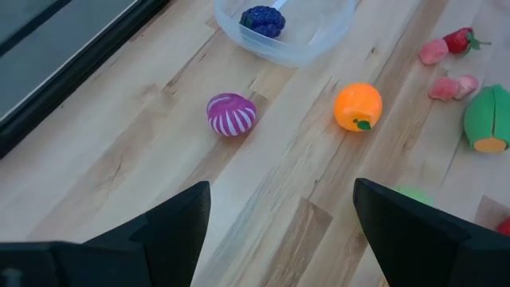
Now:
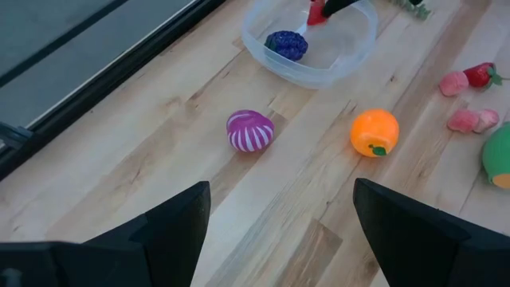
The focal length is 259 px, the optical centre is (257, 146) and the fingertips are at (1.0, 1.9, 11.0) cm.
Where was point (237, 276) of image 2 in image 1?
[231, 262]
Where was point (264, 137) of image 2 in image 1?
[247, 120]
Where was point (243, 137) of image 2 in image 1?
[225, 121]
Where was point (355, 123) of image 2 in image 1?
[337, 98]
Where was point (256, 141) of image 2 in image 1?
[239, 125]
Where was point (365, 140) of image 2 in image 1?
[349, 115]
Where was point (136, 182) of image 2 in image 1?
[117, 179]
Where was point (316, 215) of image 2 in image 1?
[305, 195]
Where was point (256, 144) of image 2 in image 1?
[239, 128]
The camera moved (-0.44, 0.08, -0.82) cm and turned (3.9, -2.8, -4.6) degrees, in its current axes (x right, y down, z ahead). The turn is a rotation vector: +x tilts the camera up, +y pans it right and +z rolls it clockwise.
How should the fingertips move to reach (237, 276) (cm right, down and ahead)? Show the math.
Same point in image 1: (231, 262)
Lens distortion: small
With the camera's turn undone = (231, 262) rotated by (-3.9, 2.8, 4.6) degrees = (233, 281)
Parallax in y = 281 − 276 = 5 px, too small to triangulate
Depth by eye ≈ 26.5 cm
Right of the camera = (x − centre x) × depth ÷ focal length = (237 − 257) × 26.5 ÷ 259 = -2.0 cm
Down from the camera = (y − centre y) × depth ÷ focal length = (276 − 146) × 26.5 ÷ 259 = 13.3 cm
From the fingertips = (right, down, depth) − fingertips = (-2.0, 13.3, 26.5) − (1.0, 1.9, 11.0) = (-3.0, 11.4, 15.5) cm
If I closed now, would that point be between the fingertips? no
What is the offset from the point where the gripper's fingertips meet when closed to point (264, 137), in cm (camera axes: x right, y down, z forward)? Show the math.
Same point in image 1: (247, 120)
Lens distortion: small
With the camera's turn undone = (247, 120) rotated by (-3.9, 2.8, 4.6) degrees = (261, 138)
Parallax in x = 261 − 264 = -3 px, too small to triangulate
Depth by eye ≈ 28.8 cm
Right of the camera = (x − centre x) × depth ÷ focal length = (264 − 257) × 28.8 ÷ 259 = 0.8 cm
Down from the camera = (y − centre y) × depth ÷ focal length = (137 − 146) × 28.8 ÷ 259 = -1.0 cm
From the fingertips = (right, down, depth) − fingertips = (0.8, -1.0, 28.8) − (1.0, 1.9, 11.0) = (-0.2, -2.9, 17.8) cm
If I closed now, would that point be between the fingertips? no
